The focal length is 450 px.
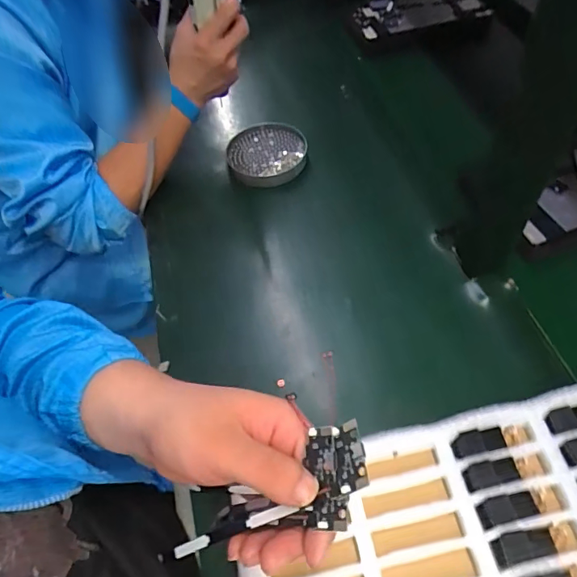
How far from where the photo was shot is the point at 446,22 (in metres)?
0.922

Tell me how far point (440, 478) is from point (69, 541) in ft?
0.855

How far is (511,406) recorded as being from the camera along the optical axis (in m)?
0.370

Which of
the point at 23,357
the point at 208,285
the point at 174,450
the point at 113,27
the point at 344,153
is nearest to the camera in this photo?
the point at 174,450

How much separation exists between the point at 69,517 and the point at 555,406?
1.195 ft

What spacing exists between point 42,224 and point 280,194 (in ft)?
1.024

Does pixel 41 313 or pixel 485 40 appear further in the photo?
pixel 485 40

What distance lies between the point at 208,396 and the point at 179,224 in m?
0.437

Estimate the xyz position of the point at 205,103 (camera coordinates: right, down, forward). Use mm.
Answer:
(-123, -274, 669)

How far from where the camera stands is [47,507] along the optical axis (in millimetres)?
254

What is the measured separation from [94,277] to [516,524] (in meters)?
0.698

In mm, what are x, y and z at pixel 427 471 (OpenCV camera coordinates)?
(109, 144, 354)

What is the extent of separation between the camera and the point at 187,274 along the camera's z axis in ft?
2.289

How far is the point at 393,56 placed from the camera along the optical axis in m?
1.008

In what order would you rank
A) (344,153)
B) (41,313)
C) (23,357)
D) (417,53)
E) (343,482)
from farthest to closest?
(344,153) > (417,53) > (41,313) > (23,357) > (343,482)

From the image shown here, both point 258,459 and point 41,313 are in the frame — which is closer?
point 258,459

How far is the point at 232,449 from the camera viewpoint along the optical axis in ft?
0.784

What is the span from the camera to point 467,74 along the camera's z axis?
1147 millimetres

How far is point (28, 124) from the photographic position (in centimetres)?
51.2

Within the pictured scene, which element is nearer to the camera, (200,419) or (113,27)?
(200,419)

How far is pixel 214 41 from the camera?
55.4 centimetres

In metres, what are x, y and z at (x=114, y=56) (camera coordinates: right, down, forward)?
(-0.230, -0.306, 0.596)

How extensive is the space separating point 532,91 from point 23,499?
1.494 ft
